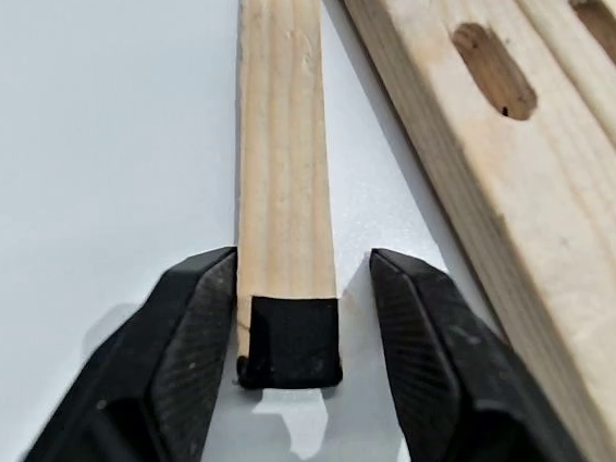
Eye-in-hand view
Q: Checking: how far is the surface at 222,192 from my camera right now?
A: 105 mm
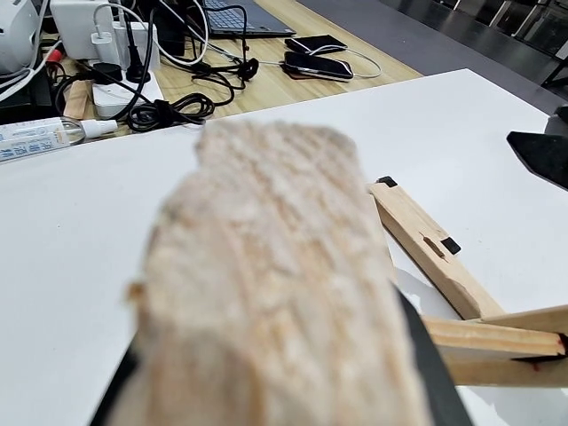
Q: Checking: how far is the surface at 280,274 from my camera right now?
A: 75 mm
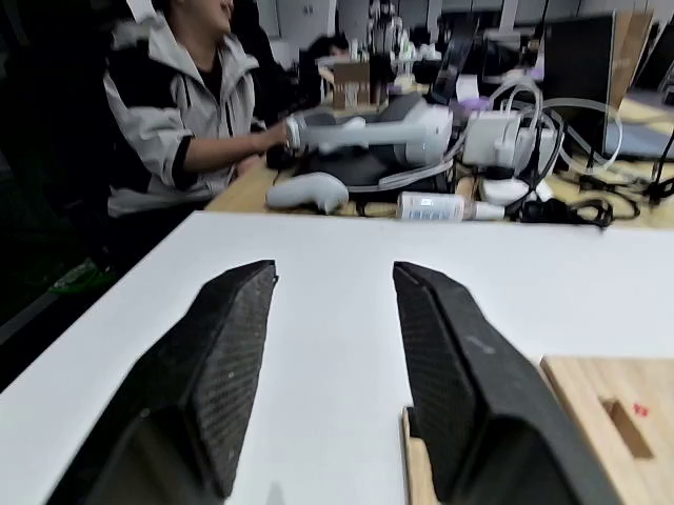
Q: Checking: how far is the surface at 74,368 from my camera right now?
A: 272 mm
